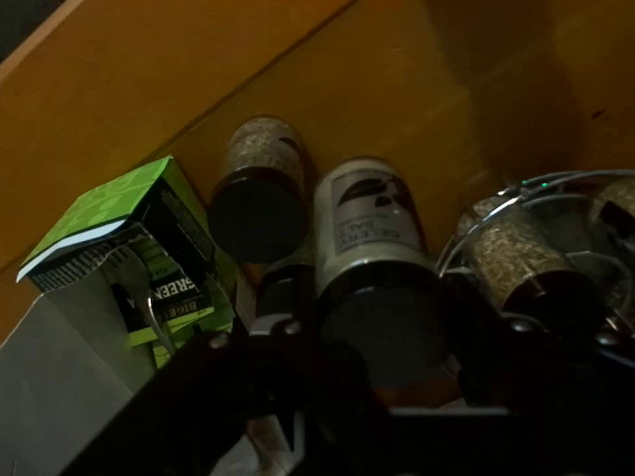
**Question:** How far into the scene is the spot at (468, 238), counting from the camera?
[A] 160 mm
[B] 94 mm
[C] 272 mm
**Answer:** [C] 272 mm

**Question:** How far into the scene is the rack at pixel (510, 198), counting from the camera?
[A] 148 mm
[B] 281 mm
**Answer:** [B] 281 mm

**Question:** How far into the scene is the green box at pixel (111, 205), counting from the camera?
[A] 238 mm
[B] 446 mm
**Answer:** [A] 238 mm

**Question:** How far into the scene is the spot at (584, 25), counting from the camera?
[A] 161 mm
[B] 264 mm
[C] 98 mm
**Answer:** [B] 264 mm

